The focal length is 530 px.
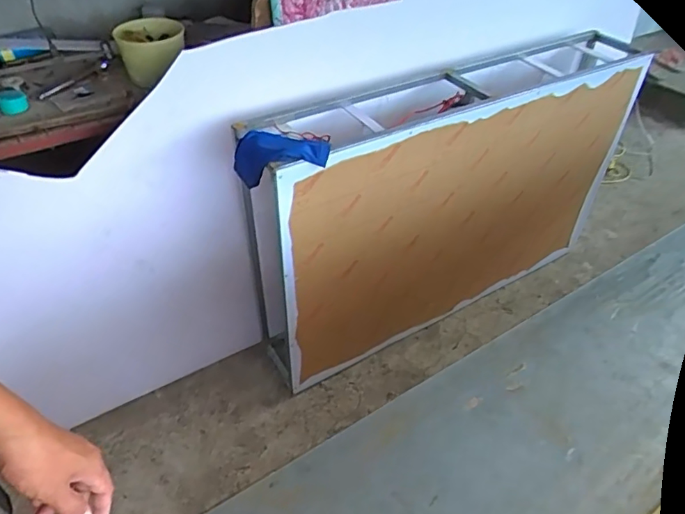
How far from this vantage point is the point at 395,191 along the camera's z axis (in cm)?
128.2

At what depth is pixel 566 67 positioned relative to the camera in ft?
5.85

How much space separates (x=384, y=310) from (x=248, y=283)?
406 mm

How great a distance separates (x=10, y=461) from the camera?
446 mm

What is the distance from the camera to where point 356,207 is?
4.069ft

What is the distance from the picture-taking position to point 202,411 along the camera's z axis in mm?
1493

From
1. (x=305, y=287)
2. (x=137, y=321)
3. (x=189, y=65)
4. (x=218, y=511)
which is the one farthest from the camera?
(x=137, y=321)

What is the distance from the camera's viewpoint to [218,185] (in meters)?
1.23

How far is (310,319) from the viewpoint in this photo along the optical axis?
1357mm

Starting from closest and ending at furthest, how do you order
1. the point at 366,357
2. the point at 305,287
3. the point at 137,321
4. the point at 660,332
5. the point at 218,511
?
the point at 218,511
the point at 660,332
the point at 305,287
the point at 137,321
the point at 366,357

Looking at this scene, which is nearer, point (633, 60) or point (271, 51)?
point (271, 51)

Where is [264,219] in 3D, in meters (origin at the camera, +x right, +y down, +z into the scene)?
(-0.179, -0.087, 1.203)

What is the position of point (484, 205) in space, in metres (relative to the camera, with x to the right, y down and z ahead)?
(0.410, -0.149, 1.513)

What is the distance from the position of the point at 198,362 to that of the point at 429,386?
1.13m

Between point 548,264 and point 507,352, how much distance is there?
54.68 inches

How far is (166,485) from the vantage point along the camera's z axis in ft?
4.43

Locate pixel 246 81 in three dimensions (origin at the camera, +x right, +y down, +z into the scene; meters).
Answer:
(-0.214, -0.391, 1.174)

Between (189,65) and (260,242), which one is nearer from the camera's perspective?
(189,65)

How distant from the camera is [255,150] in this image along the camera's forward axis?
1.06m

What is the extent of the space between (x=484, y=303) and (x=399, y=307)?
0.40 meters

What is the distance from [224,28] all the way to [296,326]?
2.596 feet

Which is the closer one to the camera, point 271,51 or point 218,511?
point 218,511

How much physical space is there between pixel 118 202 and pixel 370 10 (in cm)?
74.7
